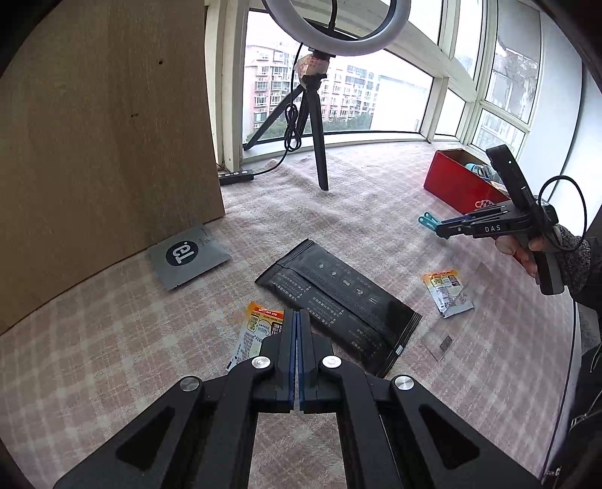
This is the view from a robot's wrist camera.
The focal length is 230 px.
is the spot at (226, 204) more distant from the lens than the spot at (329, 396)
Yep.
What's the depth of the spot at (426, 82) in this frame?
24.7 inches.
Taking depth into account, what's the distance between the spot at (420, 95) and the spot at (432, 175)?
23.3 inches.
